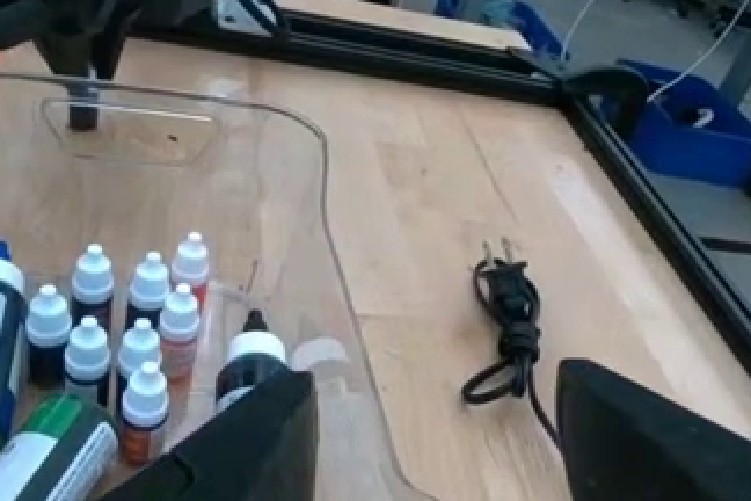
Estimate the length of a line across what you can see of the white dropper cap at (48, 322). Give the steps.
Actual size ≈ 2.5 cm
Opposite edges: (48, 286), (48, 346)
Size in pixels = 346 − 286 = 60 px
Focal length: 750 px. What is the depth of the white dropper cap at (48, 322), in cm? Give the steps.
Distance = focal length × actual size / size in pixels = 750 × 2.5 / 60 = 31.2 cm
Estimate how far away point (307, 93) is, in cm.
59.8
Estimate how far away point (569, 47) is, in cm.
318.0
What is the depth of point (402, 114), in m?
0.613
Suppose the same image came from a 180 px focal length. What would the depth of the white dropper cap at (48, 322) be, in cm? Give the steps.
Distance = focal length × actual size / size in pixels = 180 × 2.5 / 60 = 7.5 cm
